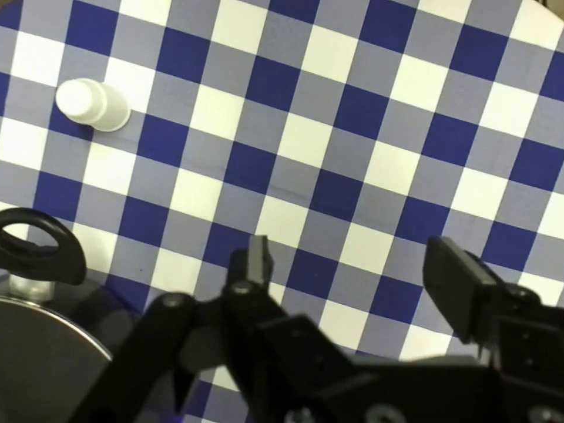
Q1. Quick one: depth of point (315, 301) in millimetres? Digits only.
A1. 445

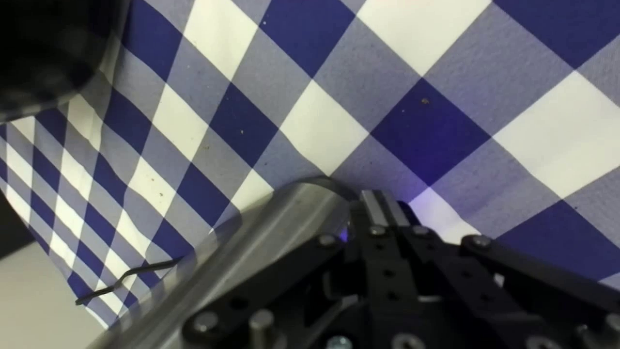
Q2. Quick one: depth of point (597, 153) in millimetres? Digits only.
A2. 163

